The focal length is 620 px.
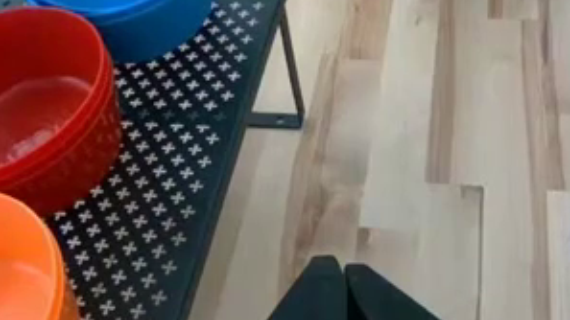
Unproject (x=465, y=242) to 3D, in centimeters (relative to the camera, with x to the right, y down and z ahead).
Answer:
(12.6, 5.8, 43.2)

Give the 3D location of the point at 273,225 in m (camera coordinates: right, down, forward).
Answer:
(-0.009, 0.049, 0.468)

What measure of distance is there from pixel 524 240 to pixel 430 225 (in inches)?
2.55

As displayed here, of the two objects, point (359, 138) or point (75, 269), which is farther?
point (359, 138)

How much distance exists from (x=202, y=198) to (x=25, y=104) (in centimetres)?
13.2

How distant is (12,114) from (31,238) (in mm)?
121

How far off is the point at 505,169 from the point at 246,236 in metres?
0.200

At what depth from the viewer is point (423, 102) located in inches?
20.28

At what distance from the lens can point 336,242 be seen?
0.449m

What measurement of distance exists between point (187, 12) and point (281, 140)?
166 mm

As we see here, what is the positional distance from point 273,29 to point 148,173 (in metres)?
0.130

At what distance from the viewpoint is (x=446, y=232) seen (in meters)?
0.439

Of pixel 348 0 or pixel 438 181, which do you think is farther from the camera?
pixel 348 0

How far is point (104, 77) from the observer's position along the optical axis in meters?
0.315

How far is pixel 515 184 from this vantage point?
0.453m

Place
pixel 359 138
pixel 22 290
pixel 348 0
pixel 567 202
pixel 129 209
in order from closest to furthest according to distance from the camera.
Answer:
pixel 22 290 → pixel 129 209 → pixel 567 202 → pixel 359 138 → pixel 348 0

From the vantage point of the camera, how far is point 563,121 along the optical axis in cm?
48.1

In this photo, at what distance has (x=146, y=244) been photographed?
12.24 inches

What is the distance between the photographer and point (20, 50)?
36.3 centimetres

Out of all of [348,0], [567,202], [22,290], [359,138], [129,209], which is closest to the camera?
[22,290]

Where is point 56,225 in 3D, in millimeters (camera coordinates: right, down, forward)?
(-120, 35, 327)

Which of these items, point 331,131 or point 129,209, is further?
point 331,131

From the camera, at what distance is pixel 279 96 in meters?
0.546
